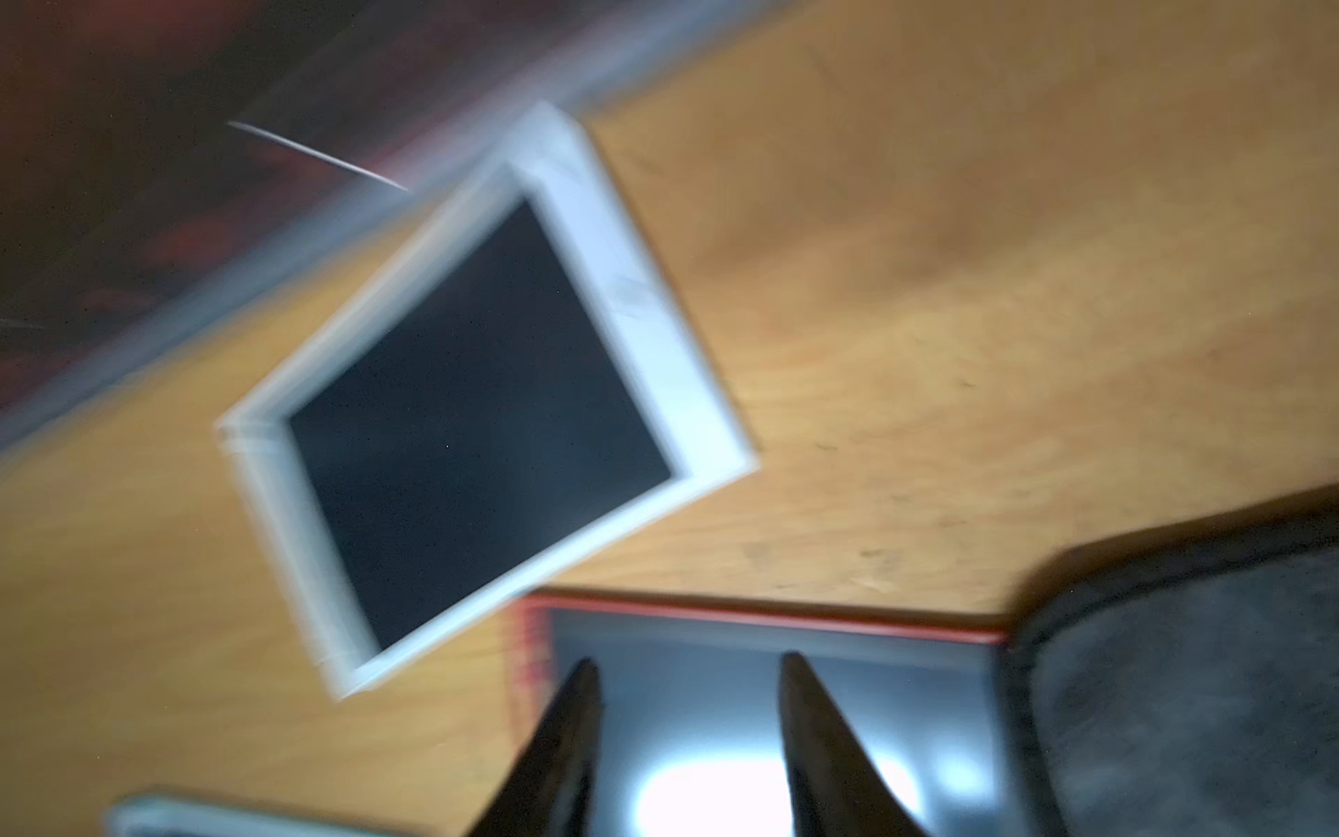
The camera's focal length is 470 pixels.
width of the white tablet at (471,405) (cm):
16.2
camera proximity the white tablet at (471,405) vs the red-framed tablet at (907,672):
red-framed tablet
the grey cloth camera distance (cm):
13.1
